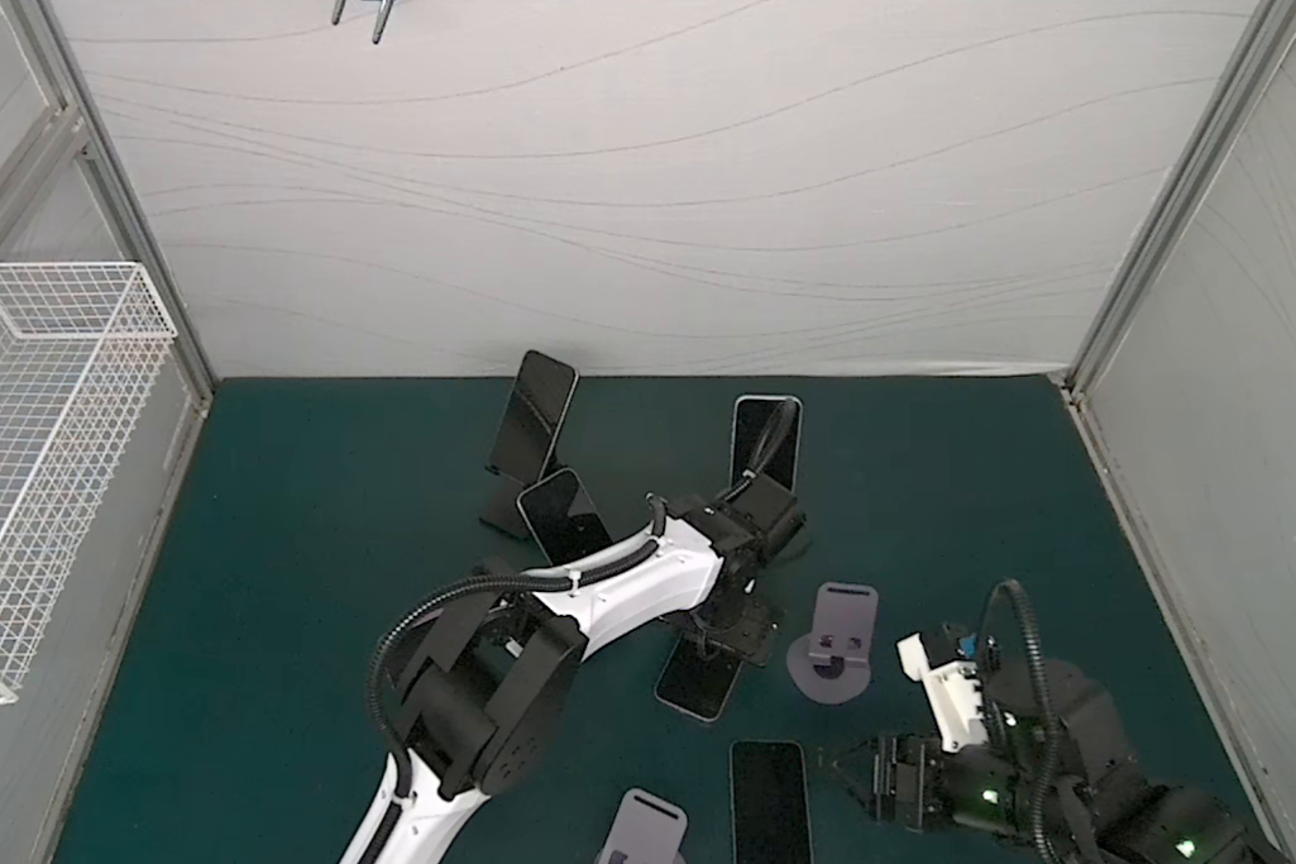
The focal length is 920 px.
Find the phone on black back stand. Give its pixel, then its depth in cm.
(532, 402), 138.7 cm
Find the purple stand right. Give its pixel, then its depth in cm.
(832, 663), 91.8 cm
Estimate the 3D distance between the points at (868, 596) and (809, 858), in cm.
24.9
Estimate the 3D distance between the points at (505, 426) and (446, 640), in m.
0.481
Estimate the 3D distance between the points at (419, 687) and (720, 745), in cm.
40.5
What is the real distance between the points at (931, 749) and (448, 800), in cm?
34.4
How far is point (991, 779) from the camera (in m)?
0.641
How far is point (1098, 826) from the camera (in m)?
0.566
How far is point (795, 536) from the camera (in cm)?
84.7
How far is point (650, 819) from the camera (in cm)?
79.1
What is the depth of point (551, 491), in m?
0.947
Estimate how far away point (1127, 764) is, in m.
0.578
